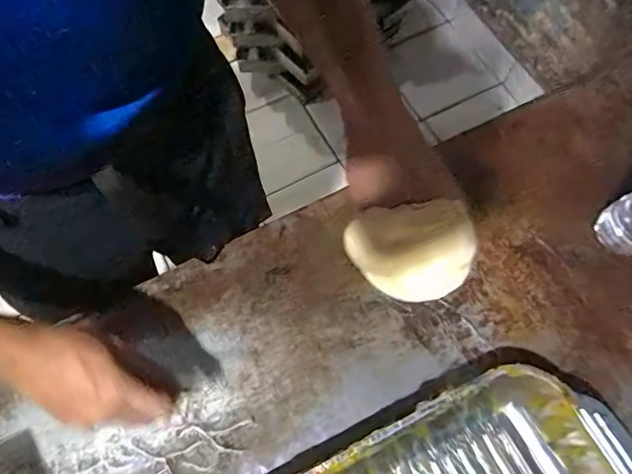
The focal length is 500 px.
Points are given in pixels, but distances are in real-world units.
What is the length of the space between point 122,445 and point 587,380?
53.7 centimetres

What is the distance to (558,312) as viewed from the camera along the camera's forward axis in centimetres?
62.4

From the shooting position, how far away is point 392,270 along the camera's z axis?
354 millimetres

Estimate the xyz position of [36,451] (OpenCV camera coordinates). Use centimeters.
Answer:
(-31.5, 24.2, 54.8)

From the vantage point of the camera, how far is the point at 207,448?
0.552 meters

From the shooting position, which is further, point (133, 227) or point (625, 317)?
point (625, 317)

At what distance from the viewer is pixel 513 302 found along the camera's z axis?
621mm

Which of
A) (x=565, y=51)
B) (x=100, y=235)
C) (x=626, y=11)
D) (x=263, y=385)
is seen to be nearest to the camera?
(x=100, y=235)

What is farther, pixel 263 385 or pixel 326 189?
pixel 326 189

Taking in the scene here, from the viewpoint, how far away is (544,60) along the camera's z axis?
1534 mm

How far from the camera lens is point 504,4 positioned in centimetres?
161.2

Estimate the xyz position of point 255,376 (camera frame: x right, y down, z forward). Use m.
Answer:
(-0.072, 0.165, 0.585)

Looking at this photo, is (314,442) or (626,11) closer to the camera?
(314,442)

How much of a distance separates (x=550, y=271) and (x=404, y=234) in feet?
1.256

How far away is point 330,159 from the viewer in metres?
1.611

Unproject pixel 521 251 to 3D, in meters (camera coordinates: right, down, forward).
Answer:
(0.261, 0.019, 0.651)

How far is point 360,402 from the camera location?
0.568m

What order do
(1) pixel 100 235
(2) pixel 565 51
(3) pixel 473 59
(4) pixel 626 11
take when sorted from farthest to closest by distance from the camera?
(3) pixel 473 59, (2) pixel 565 51, (4) pixel 626 11, (1) pixel 100 235

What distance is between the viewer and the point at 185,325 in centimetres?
59.9

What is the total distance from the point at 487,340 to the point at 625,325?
6.90 inches

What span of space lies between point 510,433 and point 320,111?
49.20 inches

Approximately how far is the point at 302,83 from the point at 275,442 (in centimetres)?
121.1
